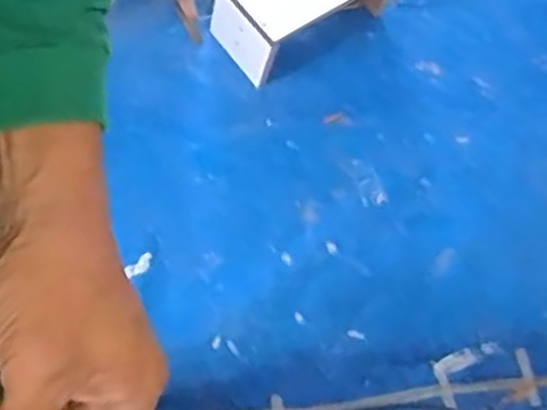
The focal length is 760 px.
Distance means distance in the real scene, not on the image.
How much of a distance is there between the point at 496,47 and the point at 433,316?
0.647 metres

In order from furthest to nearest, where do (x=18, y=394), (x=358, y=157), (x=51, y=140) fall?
1. (x=358, y=157)
2. (x=51, y=140)
3. (x=18, y=394)

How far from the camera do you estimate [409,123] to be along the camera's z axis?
1.639 meters

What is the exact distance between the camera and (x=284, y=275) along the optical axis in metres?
1.479

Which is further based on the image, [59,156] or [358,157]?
[358,157]

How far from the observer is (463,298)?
5.024 ft

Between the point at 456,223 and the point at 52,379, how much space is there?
53.42 inches

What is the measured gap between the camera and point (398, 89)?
1.667m

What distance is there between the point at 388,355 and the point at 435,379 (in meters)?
0.090

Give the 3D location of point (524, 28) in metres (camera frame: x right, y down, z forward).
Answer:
(0.565, -0.402, 1.774)

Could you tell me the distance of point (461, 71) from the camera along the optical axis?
5.617 ft

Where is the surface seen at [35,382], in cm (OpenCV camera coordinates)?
(-9.3, 6.9, 29.9)

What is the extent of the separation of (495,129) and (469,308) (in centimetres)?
41.0

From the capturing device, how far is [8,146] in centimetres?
34.0

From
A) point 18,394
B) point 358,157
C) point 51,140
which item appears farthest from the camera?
point 358,157

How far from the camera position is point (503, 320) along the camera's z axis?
5.003ft

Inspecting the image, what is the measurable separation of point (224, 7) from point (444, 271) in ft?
2.226

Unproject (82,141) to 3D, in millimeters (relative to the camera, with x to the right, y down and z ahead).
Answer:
(-87, -29, 340)

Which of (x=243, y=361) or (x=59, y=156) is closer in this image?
(x=59, y=156)

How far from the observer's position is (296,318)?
1451 mm

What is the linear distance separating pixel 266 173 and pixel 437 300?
0.400 metres

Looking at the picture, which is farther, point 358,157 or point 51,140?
point 358,157

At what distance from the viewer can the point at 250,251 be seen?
147.0cm
